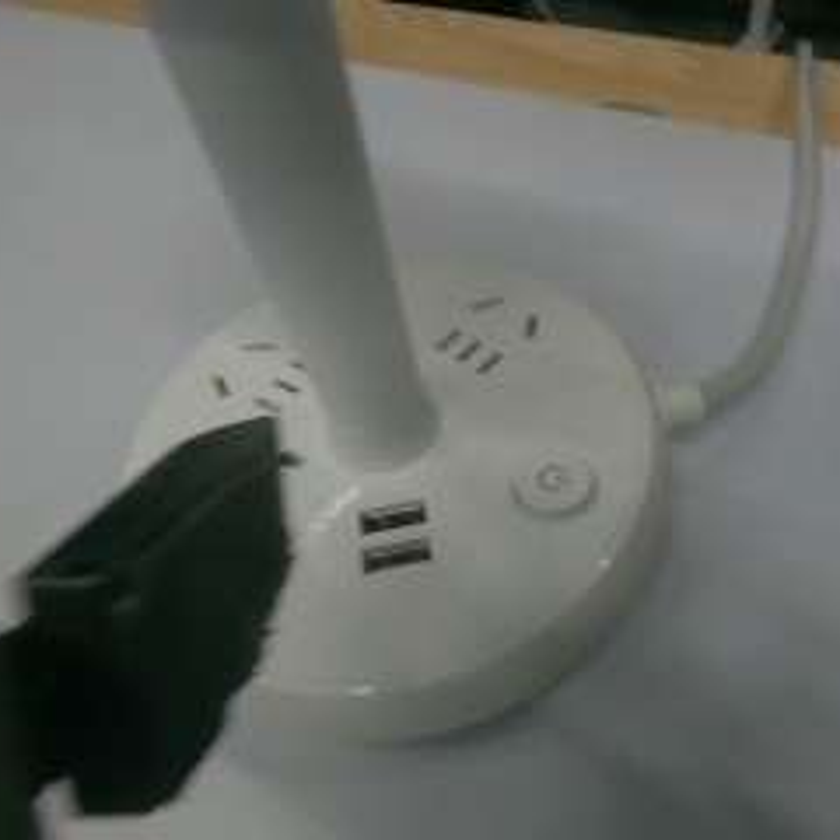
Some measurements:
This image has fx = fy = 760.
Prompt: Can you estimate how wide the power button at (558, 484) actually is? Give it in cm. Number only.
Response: 1.5

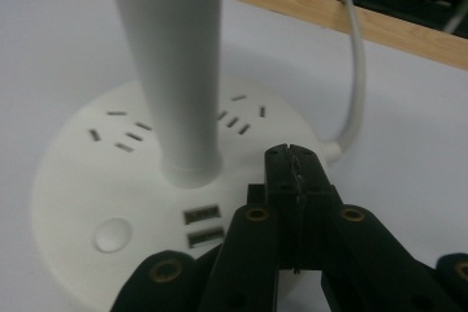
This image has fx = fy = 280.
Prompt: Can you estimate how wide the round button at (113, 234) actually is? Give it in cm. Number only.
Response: 1.2

